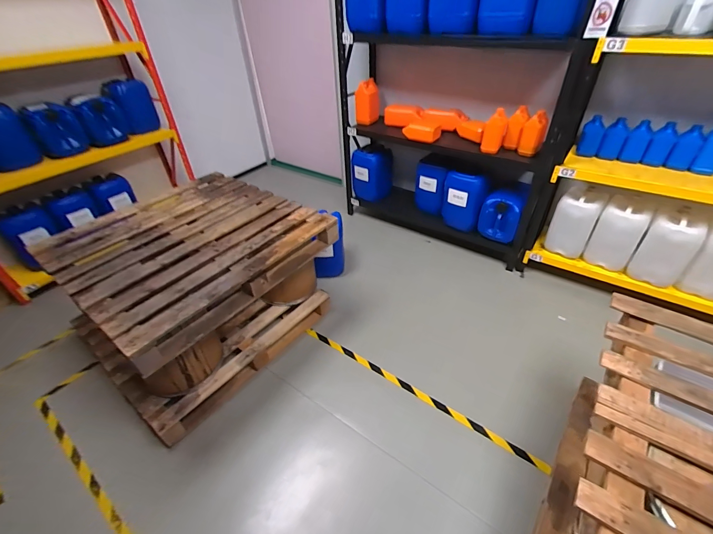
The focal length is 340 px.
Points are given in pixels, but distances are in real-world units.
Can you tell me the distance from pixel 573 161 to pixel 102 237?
8.944 feet

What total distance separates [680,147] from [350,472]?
2337mm

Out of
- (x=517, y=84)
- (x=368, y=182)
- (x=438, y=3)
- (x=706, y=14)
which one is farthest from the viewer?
(x=368, y=182)

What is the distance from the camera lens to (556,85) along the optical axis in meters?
2.127

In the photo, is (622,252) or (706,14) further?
(622,252)

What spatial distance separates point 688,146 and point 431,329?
171.8 cm

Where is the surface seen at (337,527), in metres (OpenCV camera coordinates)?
(-0.074, 1.037, 1.344)

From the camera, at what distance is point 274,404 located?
5.651 ft

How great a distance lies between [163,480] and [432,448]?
3.955ft

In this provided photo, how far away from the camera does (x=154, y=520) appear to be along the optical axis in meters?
1.402

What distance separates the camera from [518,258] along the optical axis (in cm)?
238.1

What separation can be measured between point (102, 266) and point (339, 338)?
1.379 meters

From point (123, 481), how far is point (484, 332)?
2072 mm

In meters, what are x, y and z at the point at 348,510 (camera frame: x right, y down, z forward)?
(-0.034, 1.003, 1.389)

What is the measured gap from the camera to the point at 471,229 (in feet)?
8.074

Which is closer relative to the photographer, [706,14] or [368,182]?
[706,14]

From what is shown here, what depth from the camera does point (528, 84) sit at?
2256 mm

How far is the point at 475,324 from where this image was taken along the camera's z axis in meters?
2.299

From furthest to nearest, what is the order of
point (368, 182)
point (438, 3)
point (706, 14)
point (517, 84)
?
point (368, 182) > point (517, 84) > point (438, 3) > point (706, 14)

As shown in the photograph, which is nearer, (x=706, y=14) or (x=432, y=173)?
(x=706, y=14)

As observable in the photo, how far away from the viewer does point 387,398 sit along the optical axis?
168.7 cm

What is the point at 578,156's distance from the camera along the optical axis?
206.0 centimetres

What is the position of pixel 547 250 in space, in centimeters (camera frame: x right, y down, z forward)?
(129.0, -10.9, 228.6)
